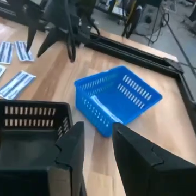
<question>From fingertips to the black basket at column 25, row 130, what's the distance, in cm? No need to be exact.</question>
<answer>20 cm.</answer>
